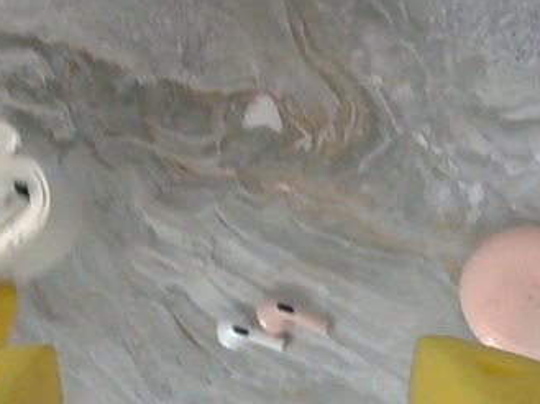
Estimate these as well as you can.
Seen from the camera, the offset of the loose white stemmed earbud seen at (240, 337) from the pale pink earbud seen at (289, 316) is 2 centimeters left, 1 centimeter down and 1 centimeter forward.
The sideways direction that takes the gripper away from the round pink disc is left.
